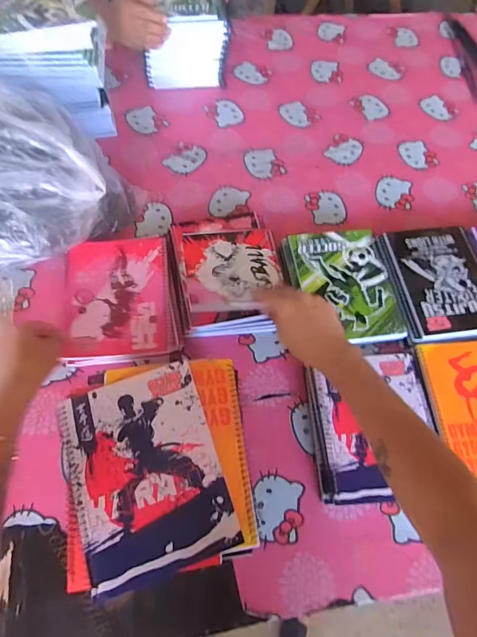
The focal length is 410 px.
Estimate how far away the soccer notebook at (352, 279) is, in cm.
65.1
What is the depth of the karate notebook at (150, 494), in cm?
42.3
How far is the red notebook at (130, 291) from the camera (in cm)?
63.0
